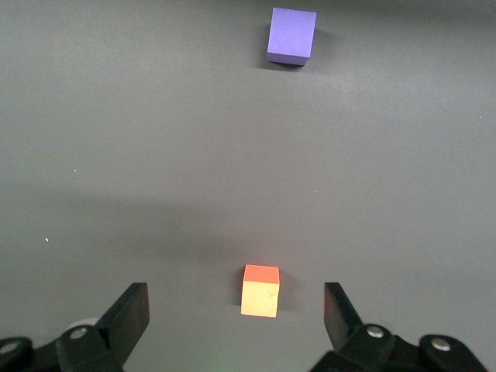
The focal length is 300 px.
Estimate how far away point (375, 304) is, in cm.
54.9
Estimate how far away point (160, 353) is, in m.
0.596
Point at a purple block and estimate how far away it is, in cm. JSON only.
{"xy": [292, 36], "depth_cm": 42.0}
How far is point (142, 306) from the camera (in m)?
0.147
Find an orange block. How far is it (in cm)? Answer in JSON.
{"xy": [260, 291], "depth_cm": 49.2}
